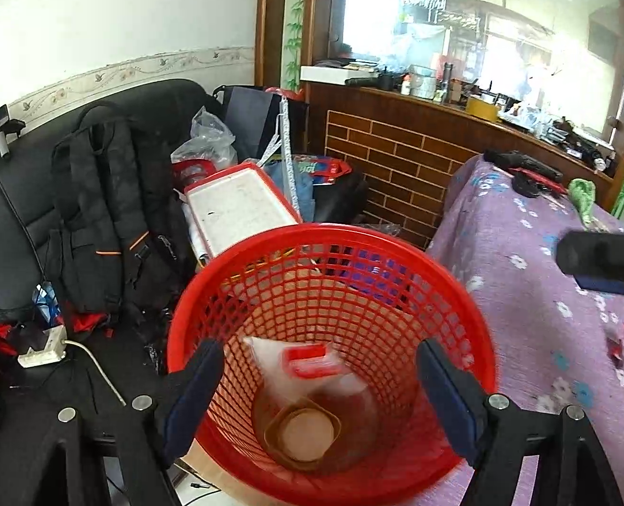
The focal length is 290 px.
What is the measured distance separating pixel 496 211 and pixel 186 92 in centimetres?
104.0

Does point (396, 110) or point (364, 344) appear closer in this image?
point (364, 344)

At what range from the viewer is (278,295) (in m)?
0.24

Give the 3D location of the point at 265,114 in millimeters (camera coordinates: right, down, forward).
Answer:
(-161, -474, 908)

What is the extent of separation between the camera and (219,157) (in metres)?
0.85

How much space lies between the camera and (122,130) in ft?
1.62

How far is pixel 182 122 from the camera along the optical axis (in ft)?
2.81

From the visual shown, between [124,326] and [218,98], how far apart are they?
91.7cm

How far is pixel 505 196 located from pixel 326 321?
1.320 ft

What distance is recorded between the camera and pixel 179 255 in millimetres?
625

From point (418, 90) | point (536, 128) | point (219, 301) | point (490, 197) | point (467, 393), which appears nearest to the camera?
point (467, 393)

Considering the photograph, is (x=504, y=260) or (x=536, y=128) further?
(x=536, y=128)

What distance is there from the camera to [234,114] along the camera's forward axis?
0.92 meters

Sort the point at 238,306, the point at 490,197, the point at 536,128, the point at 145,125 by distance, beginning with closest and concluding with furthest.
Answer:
the point at 238,306, the point at 490,197, the point at 145,125, the point at 536,128

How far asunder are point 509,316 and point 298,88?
1.24 meters

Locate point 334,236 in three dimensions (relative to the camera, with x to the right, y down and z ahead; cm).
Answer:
(1.8, -1.3, 24.2)

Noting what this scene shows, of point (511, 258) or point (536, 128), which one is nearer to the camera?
point (511, 258)

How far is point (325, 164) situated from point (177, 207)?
1.794ft

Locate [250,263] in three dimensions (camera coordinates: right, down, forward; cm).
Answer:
(-4.7, 0.8, 22.2)

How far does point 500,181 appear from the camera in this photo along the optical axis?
48.4 centimetres

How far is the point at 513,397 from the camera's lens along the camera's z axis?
158mm

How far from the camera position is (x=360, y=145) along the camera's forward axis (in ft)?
3.38

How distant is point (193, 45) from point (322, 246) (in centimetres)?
131.3
